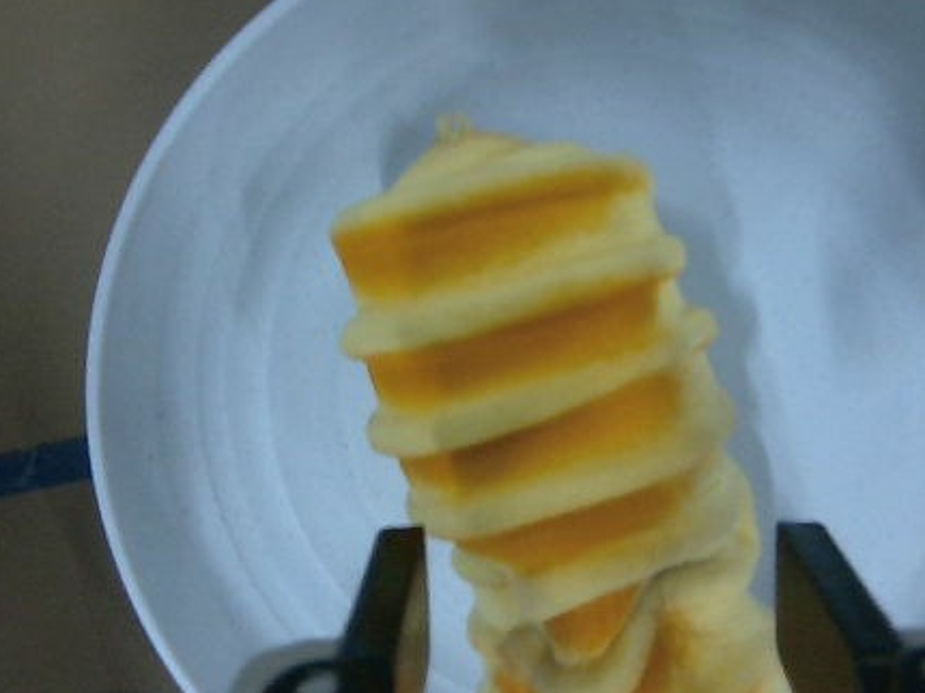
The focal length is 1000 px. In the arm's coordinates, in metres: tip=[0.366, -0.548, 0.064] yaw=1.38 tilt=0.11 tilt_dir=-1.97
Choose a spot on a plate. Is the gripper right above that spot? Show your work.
Plate: at (904, 218)
Going straight down, the gripper lands at: (599, 580)
Offset right in the image ~ 0.061 m
Offset up in the image ~ 0.054 m
Image right, in the arm's axes = (cos(yaw), sin(yaw)) = (cos(1.38), sin(1.38)) = (0.190, 0.982)
Image up, in the arm's axes = (-sin(yaw), cos(yaw)) = (-0.982, 0.190)
Move = offset right * image right + offset up * image up = 0.061 * (0.190, 0.982) + 0.054 * (-0.982, 0.190) = (-0.041, 0.070) m
Goal = tip + move = (0.366, -0.548) + (-0.041, 0.070) = (0.325, -0.478) m
Length of the move = sqrt((-0.041)**2 + 0.070**2) = 0.081 m
Lined up (within 0.02 m)? 0.081 >= 0.02, so no
